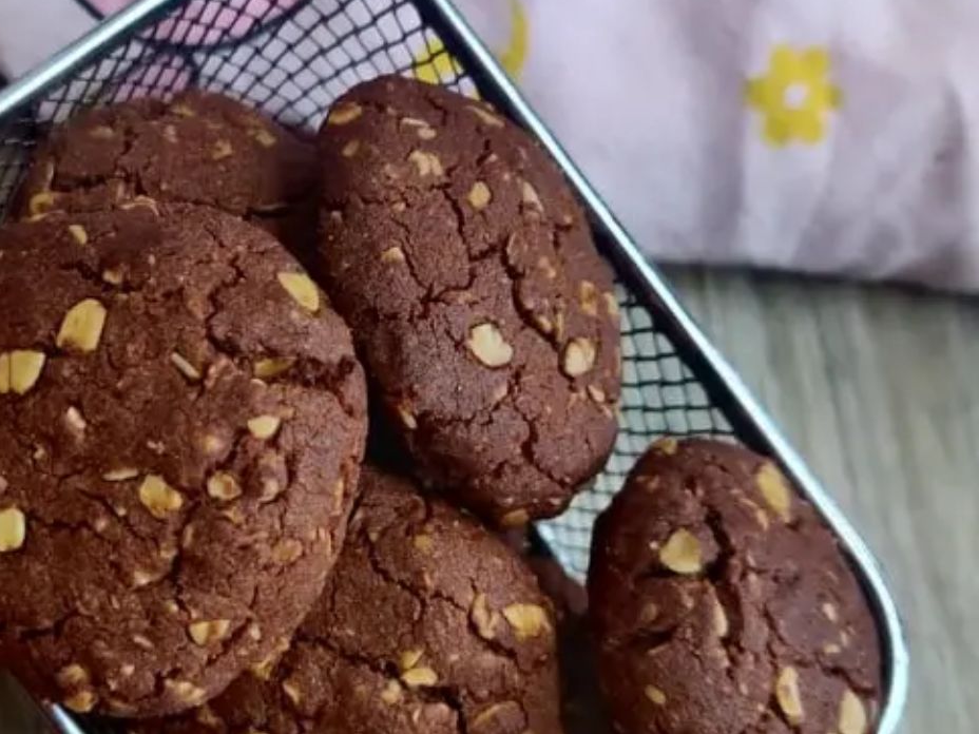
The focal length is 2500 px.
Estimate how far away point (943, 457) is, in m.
0.420
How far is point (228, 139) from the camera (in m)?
0.367
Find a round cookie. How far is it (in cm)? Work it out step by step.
Position in the image: (125, 456)
Edges: (72, 707), (181, 205)
Apparent size = sqrt((181 - 72)**2 + (707 - 205)**2) = 514 px
True size ~ 6.6 cm
Depth = focal length * true size / apparent size = 2500 * 6.6 / 514 = 32.1 cm
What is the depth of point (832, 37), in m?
0.408
